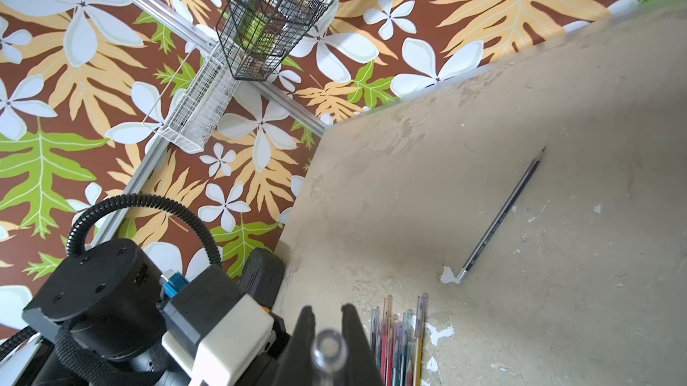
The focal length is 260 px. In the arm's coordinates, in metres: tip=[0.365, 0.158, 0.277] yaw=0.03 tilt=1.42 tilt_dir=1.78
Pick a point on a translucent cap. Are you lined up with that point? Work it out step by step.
Translucent cap: at (328, 347)
Where the gripper would land if lowered vertically: below the picture
Gap right in the picture ≈ 0.019 m
Gap up in the picture ≈ -0.017 m, ignoring height (the point only appears above the landing spot because of the viewpoint)
Picture right, in the arm's axes = (cos(yaw), sin(yaw)) = (cos(0.03), sin(0.03)) = (1.000, 0.030)
Picture up, in the arm's axes = (-sin(yaw), cos(yaw)) = (-0.030, 1.000)
Move = gap right × picture right + gap up × picture up = 0.019 × (1.000, 0.030) + (-0.017) × (-0.030, 1.000) = (0.020, -0.016) m
New position = tip + move = (0.365, 0.158) + (0.020, -0.016) = (0.385, 0.142) m
Length of the move = √(0.020² + (-0.016)²) = 0.026 m
Lined up (within 0.02 m)? 0.026 ≥ 0.02, so no
